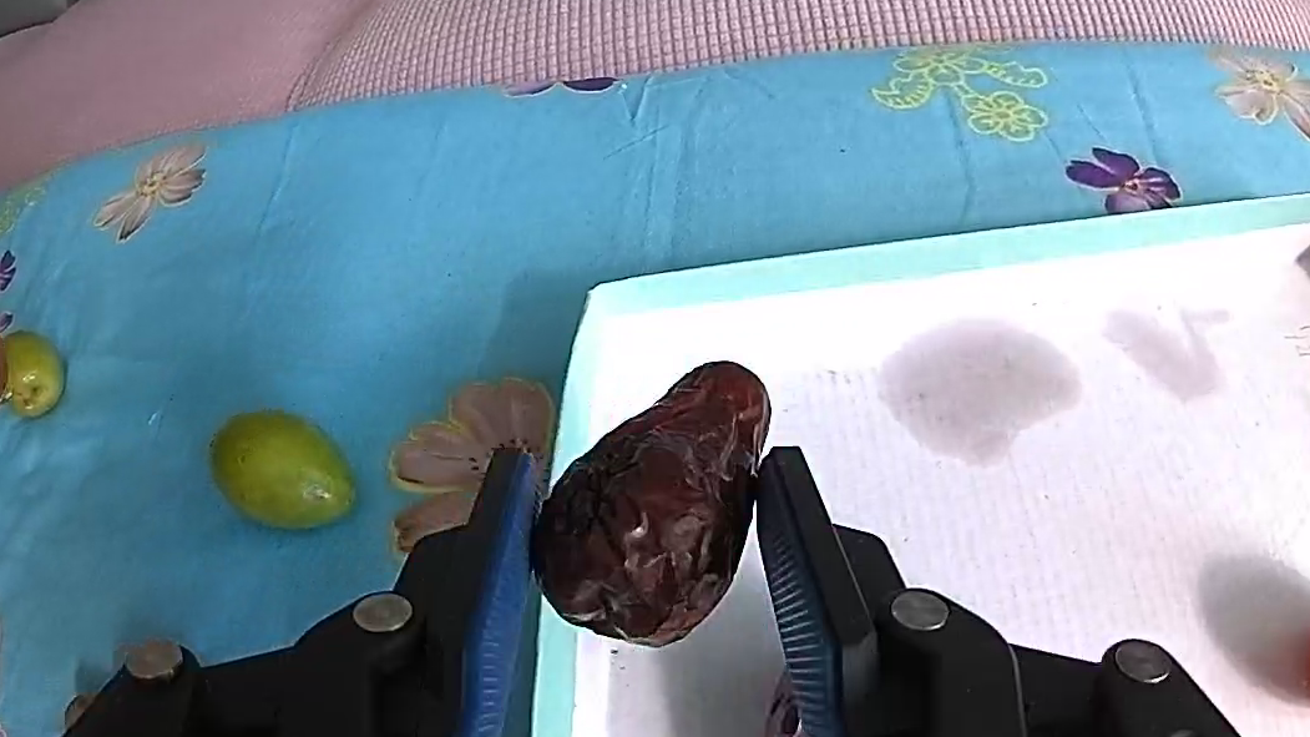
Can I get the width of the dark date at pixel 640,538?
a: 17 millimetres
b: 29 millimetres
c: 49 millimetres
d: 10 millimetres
b
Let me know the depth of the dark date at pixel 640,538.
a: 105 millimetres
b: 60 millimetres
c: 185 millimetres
a
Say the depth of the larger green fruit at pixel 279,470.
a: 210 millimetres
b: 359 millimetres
a
